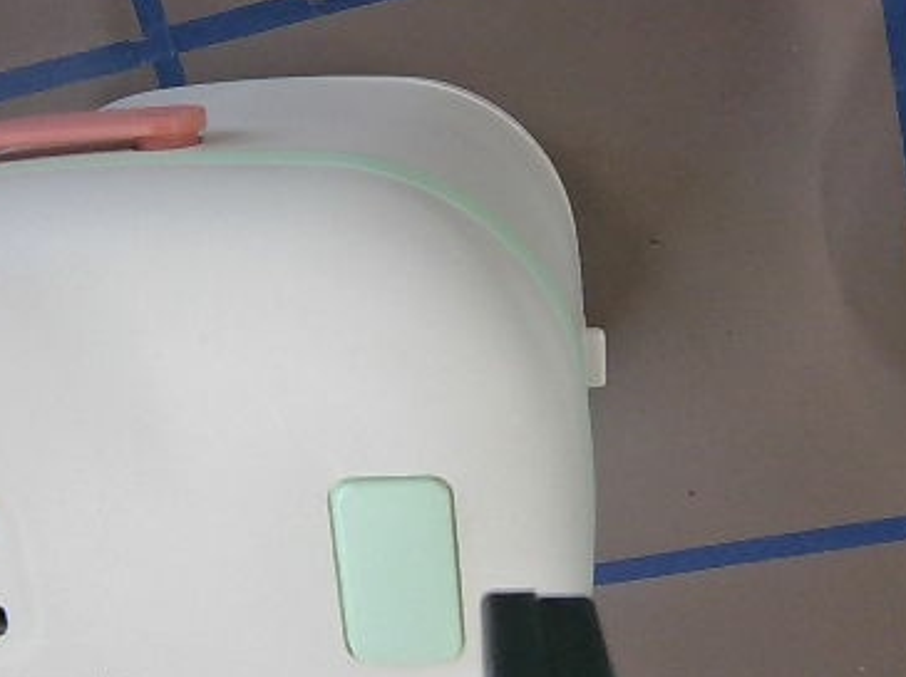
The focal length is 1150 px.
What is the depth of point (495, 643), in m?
0.143
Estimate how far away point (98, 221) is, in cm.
23.1
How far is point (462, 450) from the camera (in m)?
0.232
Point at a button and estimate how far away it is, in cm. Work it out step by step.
Pixel: (393, 534)
Edge pixels: (338, 576), (457, 566)
Span in the image = sqrt((457 - 338)^2 + (576 - 566)^2) = 119 px
Actual span ≈ 2.5 cm
Distance from the camera = focal length * actual span / span in the image = 1150 * 2.5 / 119 = 24.2 cm
